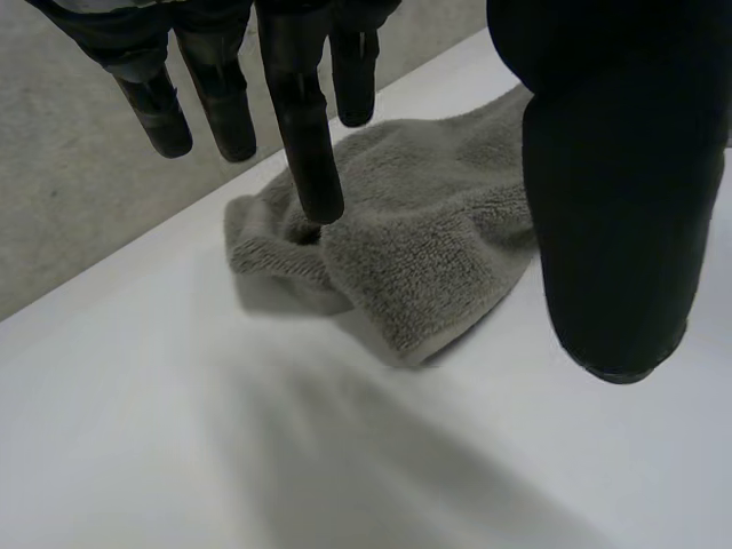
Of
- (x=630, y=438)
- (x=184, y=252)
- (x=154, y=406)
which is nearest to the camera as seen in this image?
(x=630, y=438)

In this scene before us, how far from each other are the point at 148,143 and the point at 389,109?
0.36 meters

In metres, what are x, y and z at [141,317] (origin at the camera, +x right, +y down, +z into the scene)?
(-0.209, 0.036, 0.414)

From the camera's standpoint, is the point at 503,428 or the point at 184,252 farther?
the point at 184,252

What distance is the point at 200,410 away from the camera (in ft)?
0.92

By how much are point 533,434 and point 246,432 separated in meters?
0.16

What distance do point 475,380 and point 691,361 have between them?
11.2 centimetres

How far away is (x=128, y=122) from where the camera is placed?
0.60 meters

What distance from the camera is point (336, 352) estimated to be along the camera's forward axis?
0.29 metres

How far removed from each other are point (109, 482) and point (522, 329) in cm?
25.9

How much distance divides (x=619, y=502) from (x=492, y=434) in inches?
2.35

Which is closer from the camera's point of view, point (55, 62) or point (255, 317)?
point (255, 317)

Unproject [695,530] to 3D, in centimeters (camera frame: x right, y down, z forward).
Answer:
(13.1, 10.0, 17.8)

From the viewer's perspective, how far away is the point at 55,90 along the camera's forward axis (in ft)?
1.78

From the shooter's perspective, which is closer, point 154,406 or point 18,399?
point 154,406

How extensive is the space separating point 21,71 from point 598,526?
69.3 cm

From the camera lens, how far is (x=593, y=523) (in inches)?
7.38

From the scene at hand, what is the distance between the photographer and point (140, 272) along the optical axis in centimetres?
51.1

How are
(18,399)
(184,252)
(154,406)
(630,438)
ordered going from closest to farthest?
(630,438)
(154,406)
(18,399)
(184,252)

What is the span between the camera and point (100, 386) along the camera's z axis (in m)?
0.34

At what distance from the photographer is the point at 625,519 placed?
18.6cm

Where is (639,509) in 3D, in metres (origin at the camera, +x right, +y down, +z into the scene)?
(0.115, 0.098, 0.188)

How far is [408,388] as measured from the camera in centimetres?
25.7
